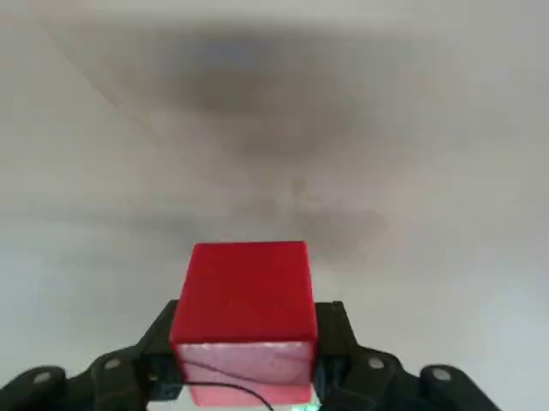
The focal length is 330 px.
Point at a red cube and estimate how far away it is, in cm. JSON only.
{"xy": [244, 324], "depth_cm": 10.8}
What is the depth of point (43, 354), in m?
0.29
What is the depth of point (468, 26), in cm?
14.8
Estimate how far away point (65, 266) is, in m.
0.23
